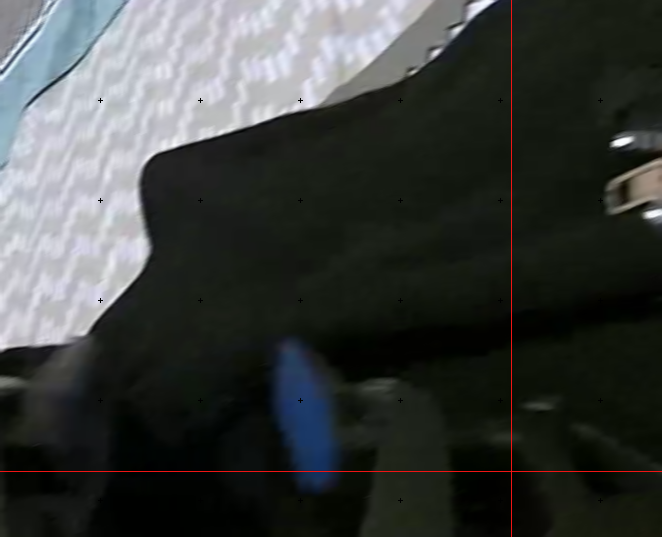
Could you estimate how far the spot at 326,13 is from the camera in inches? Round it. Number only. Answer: 10
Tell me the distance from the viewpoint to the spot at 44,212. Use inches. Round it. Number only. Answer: 16
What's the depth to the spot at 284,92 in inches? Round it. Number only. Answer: 10
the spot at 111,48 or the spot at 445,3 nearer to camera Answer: spot at 445,3
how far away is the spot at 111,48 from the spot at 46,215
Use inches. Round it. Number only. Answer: 4
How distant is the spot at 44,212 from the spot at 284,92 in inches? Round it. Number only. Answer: 9
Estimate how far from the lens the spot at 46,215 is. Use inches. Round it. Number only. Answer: 16
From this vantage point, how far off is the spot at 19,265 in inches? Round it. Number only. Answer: 16
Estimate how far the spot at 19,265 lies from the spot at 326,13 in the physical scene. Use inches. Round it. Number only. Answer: 10
